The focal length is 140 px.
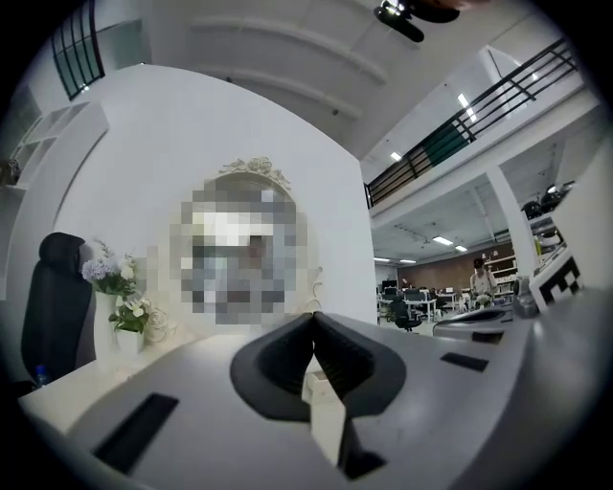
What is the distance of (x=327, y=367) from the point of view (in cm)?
8.4

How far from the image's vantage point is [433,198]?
186.0cm

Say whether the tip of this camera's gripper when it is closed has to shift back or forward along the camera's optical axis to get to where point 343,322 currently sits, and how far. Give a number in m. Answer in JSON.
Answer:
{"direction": "back", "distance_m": 0.024}

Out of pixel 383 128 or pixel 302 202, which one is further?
pixel 383 128

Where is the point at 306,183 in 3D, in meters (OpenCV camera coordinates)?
(-0.019, -0.298, 0.677)

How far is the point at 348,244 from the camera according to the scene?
2.336 feet

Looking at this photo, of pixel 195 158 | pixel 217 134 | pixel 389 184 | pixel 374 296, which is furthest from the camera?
pixel 389 184

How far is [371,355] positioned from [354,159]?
1.24 m

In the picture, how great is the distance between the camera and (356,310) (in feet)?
2.08

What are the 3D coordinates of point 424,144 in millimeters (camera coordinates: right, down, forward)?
(2237, -1942, 2047)

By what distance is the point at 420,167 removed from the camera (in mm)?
2189

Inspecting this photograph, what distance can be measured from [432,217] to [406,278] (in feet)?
11.64

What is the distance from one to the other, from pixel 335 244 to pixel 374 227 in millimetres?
2724

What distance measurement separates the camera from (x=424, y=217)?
8.433 ft

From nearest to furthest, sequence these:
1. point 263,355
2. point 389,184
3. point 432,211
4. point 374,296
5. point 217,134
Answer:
point 263,355 → point 217,134 → point 374,296 → point 432,211 → point 389,184

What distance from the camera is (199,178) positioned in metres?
0.43

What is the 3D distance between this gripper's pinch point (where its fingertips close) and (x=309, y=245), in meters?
0.47

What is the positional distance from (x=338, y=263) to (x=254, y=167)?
1.827ft

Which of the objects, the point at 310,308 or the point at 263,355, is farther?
the point at 310,308

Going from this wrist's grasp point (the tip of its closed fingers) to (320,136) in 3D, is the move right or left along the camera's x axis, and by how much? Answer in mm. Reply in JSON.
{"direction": "right", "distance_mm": 59}

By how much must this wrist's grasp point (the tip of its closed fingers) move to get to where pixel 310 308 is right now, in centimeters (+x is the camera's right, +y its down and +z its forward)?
(-0.8, 19.1, 40.1)

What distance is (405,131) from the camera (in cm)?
297.2

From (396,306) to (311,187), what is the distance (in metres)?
3.92

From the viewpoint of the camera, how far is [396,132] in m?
3.08

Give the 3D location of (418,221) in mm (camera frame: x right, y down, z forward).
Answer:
(2399, -494, 2769)

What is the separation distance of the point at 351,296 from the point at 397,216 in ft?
8.16

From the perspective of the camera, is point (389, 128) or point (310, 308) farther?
point (389, 128)
